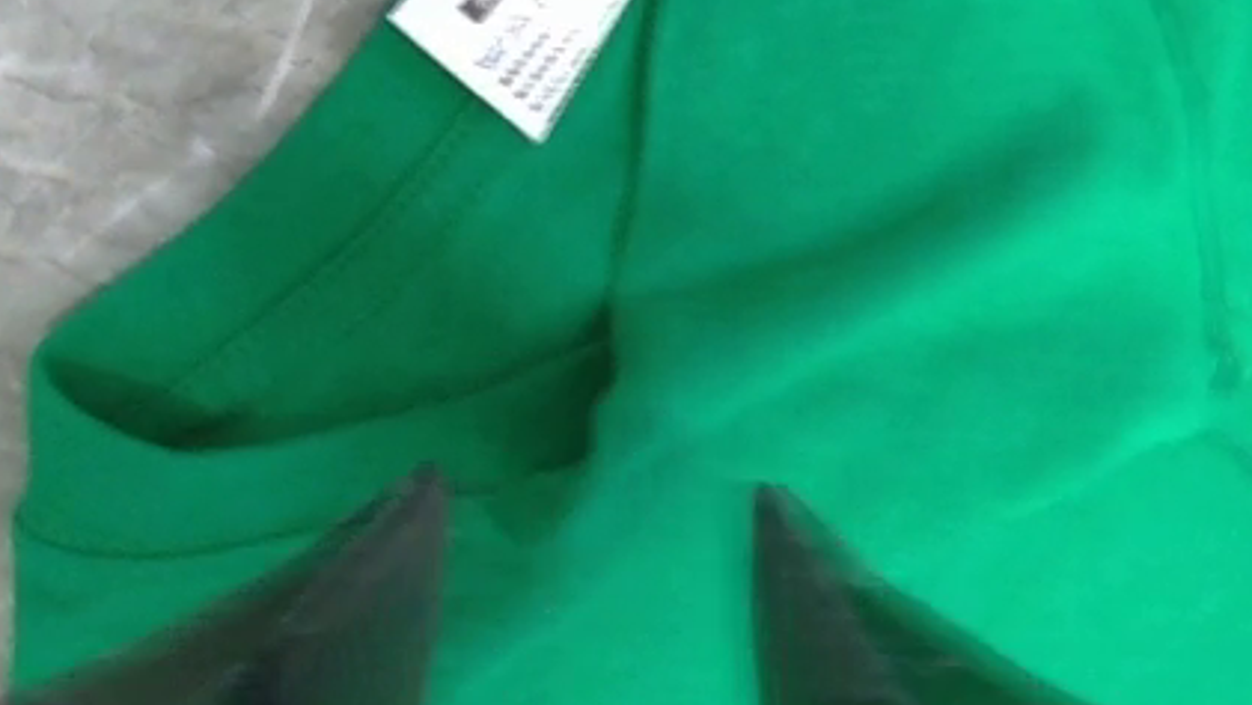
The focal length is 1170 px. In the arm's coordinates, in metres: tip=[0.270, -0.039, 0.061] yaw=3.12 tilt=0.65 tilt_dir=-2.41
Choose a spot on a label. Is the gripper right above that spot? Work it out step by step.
Label: at (515, 7)
Going straight down, the gripper lands at: (464, 360)
Offset right in the image ≈ 0.009 m
Offset up in the image ≈ 0.055 m
Image right, in the arm's axes = (cos(yaw), sin(yaw)) = (cos(3.12), sin(3.12)) = (-1.000, 0.022)
Image up, in the arm's axes = (-sin(yaw), cos(yaw)) = (-0.022, -1.000)
Move = offset right × image right + offset up × image up = 0.009 × (-1.000, 0.022) + 0.055 × (-0.022, -1.000) = (-0.010, -0.055) m
Target = tip + move = (0.270, -0.039) + (-0.010, -0.055) = (0.260, -0.094) m
Distance to move = √((-0.010)² + (-0.055)²) = 0.056 m
Lined up (within 0.02 m)? 0.056 ≥ 0.02, so no
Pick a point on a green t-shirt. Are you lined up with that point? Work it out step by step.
Green t-shirt: at (1039, 185)
Going straight down, the gripper lands at: (464, 360)
Offset right in the image ≈ 0.114 m
Offset up in the image ≈ 0.015 m
Image right, in the arm's axes = (cos(yaw), sin(yaw)) = (cos(3.12), sin(3.12)) = (-1.000, 0.022)
Image up, in the arm's axes = (-sin(yaw), cos(yaw)) = (-0.022, -1.000)
Move = offset right × image right + offset up × image up = 0.114 × (-1.000, 0.022) + 0.015 × (-0.022, -1.000) = (-0.114, -0.012) m
Target = tip + move = (0.270, -0.039) + (-0.114, -0.012) = (0.156, -0.051) m
Distance to move = √((-0.114)² + (-0.012)²) = 0.115 m
Lined up (within 0.02 m)? 0.115 ≥ 0.02, so no
